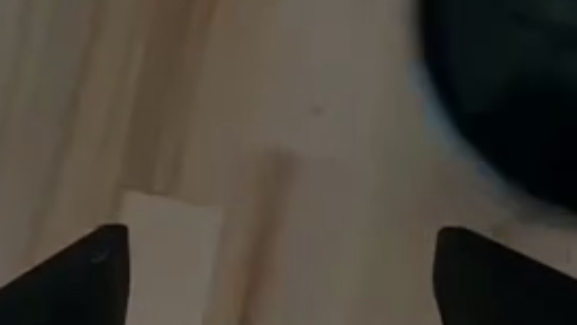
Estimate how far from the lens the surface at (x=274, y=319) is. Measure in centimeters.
I'd say 24.6 cm.
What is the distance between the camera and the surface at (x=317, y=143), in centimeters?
Maybe 25.0 cm.
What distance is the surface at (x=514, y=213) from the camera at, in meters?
About 0.235 m.
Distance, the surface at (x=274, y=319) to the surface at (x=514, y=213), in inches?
It's about 3.5 in.
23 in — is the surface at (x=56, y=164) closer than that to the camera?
Yep
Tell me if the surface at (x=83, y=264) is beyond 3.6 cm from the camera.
Yep
